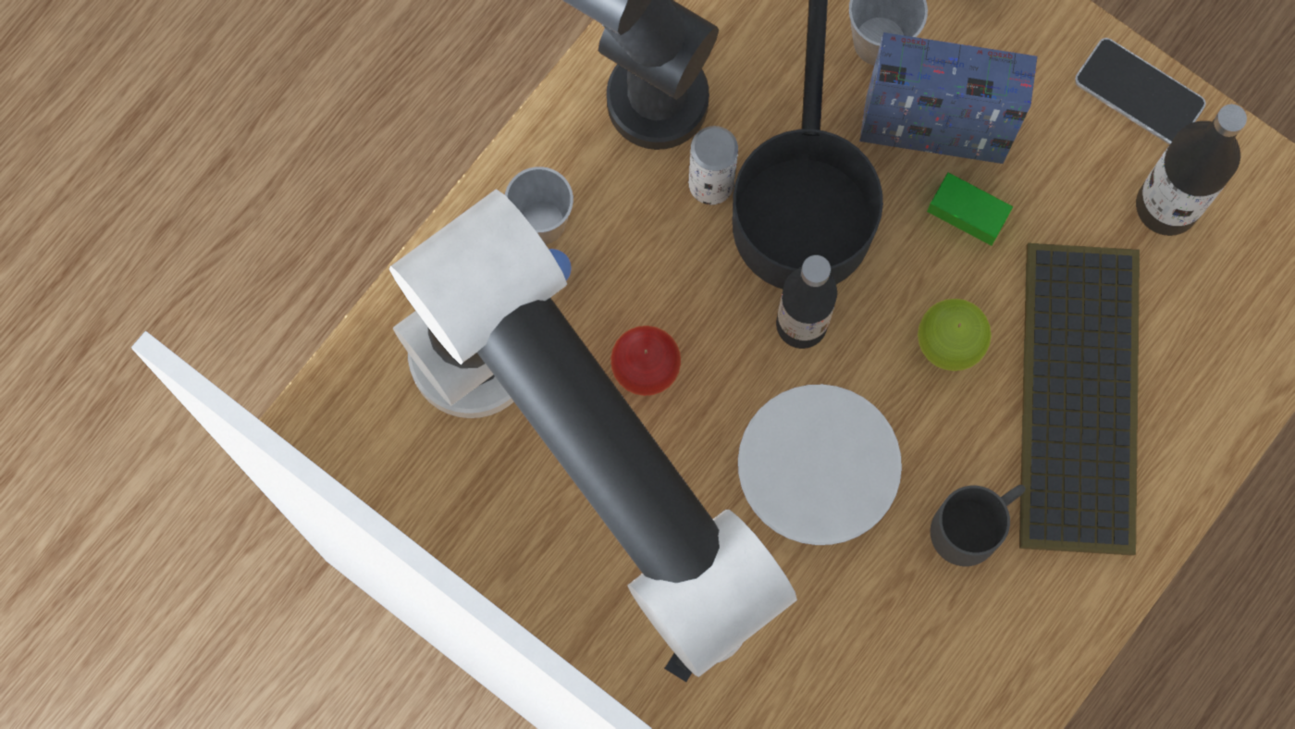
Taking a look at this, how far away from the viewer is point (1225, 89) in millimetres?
3614

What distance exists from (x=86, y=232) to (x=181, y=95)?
26.6 cm

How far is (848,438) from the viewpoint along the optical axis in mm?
2595

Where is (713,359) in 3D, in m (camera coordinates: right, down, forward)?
(0.076, -0.006, 2.623)

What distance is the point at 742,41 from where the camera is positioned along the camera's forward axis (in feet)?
8.907

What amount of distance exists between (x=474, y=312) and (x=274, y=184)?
5.412 ft

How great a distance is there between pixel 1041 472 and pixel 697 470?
1.276 feet

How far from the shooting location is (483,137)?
11.793 ft

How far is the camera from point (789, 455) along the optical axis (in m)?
2.593

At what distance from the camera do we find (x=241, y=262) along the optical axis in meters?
3.546

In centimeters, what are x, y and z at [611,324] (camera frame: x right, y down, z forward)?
(-4.1, -4.7, 263.3)

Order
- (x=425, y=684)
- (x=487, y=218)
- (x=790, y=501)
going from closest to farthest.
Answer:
(x=487, y=218) < (x=790, y=501) < (x=425, y=684)

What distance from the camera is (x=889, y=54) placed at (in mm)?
2497

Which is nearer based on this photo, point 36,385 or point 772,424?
point 772,424

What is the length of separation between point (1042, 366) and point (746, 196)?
396 mm

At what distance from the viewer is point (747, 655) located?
2.543 meters

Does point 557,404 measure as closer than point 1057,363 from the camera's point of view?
Yes
